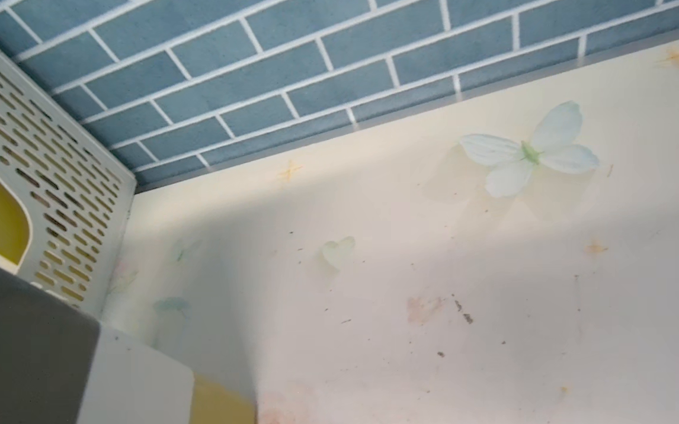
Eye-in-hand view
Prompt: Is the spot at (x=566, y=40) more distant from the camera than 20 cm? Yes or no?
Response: yes

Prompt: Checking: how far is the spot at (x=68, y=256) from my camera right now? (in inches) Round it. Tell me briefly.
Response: The spot at (x=68, y=256) sits 18 in from the camera.

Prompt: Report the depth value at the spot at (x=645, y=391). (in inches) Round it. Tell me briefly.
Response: Relative to the camera, the spot at (x=645, y=391) sits at a depth of 9 in.

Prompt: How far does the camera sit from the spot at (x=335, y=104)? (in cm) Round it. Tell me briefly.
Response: The distance between the lens and the spot at (x=335, y=104) is 49 cm.

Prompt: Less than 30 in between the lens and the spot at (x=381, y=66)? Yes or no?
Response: yes

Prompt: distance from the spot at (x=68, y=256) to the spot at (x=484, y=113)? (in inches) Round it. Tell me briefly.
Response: Going straight from the spot at (x=68, y=256) to the spot at (x=484, y=113) covers 18 in.

